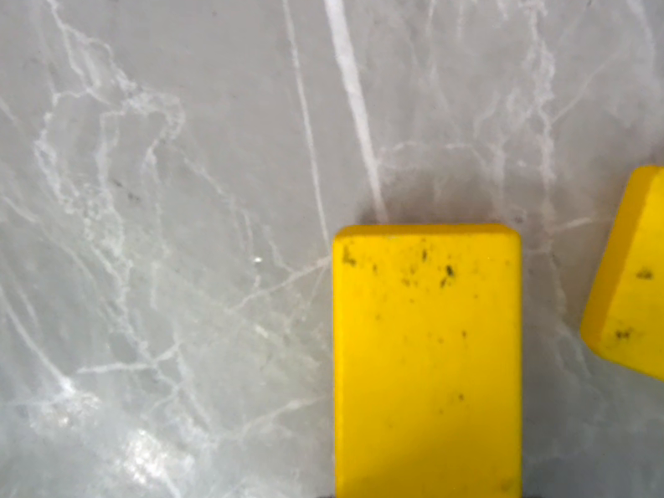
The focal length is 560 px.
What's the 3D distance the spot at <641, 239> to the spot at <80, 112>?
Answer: The distance is about 10.2 cm.
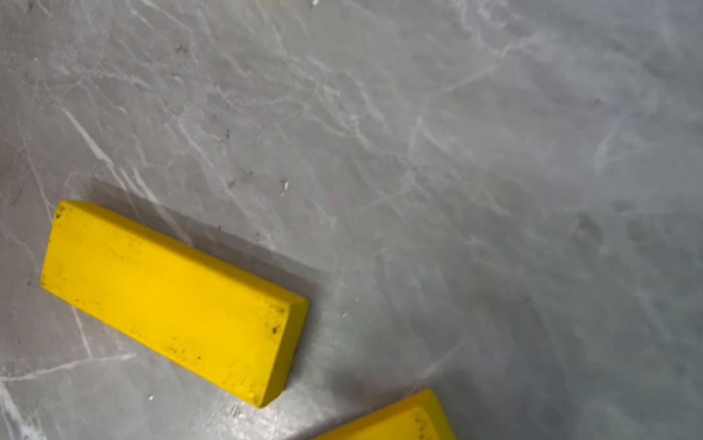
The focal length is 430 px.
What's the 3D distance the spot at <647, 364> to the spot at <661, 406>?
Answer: The distance is about 1.0 cm.
